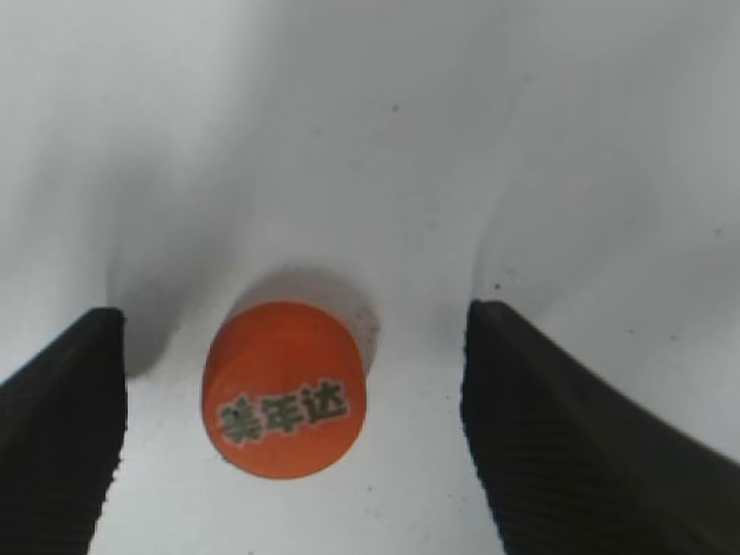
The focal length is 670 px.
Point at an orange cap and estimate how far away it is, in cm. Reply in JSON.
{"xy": [283, 382], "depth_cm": 10.7}
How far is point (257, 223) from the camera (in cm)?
11.7
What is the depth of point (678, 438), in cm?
7.8
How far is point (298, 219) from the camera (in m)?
0.12
